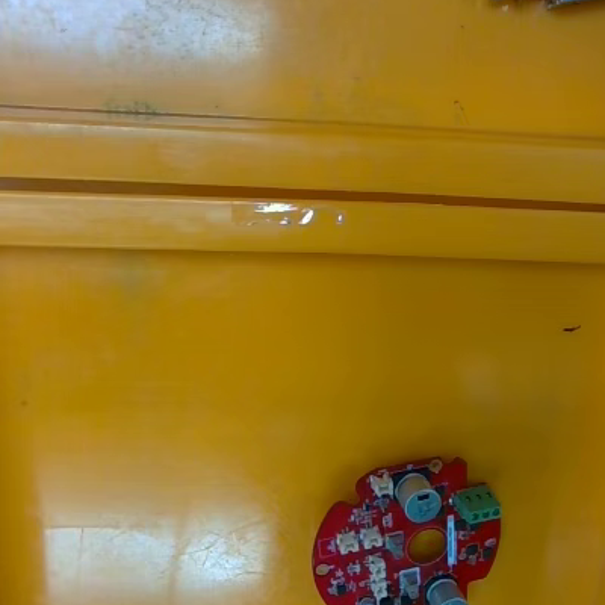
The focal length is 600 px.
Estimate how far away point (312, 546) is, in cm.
27.9
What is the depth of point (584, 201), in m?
0.175
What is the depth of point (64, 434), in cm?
24.9
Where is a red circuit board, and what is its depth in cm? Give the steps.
Location: (351, 557)
Opposite edges: (328, 604), (455, 503)
Apparent size = sqrt((455 - 328)**2 + (604 - 503)**2) = 162 px
True size ~ 7.5 cm
Distance from the camera = focal length * true size / apparent size = 600 * 7.5 / 162 = 27.8 cm
